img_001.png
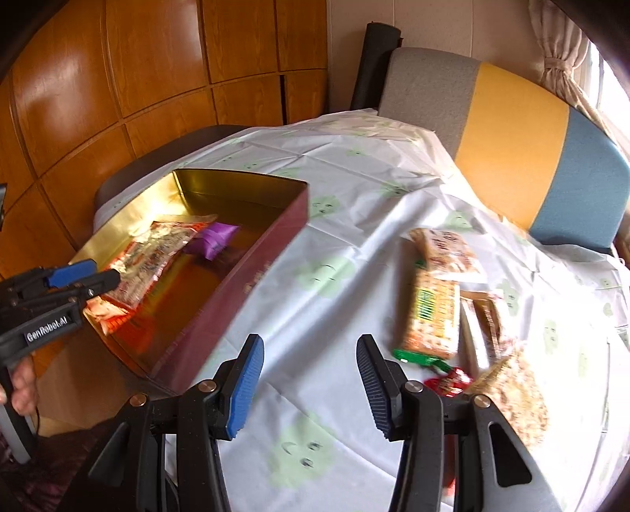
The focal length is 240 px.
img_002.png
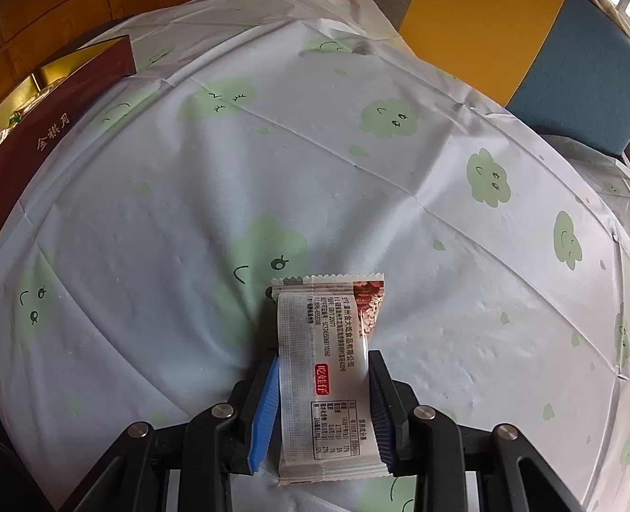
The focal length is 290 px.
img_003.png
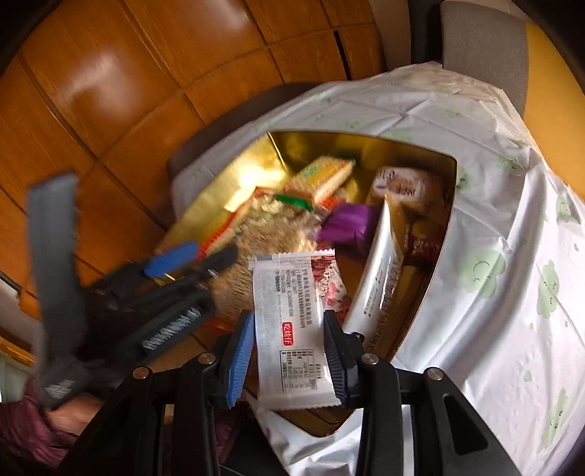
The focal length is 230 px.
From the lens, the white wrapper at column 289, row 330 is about 110 mm away.
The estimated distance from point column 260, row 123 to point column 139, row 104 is 485 mm.
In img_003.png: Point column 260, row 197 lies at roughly 301 mm from the camera.
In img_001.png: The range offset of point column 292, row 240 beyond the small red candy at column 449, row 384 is 118 mm.
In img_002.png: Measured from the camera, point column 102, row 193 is 144 mm away.
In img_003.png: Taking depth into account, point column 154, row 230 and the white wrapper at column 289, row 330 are 951 mm apart.
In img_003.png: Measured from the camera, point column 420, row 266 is 172 mm away.
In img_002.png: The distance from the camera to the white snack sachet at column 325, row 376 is 105 mm.
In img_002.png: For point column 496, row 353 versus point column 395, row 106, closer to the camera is point column 496, row 353.
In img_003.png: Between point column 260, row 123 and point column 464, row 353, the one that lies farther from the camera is point column 260, row 123.
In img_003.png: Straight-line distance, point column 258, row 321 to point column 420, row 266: 146 mm.
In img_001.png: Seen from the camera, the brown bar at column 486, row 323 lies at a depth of 196 mm.
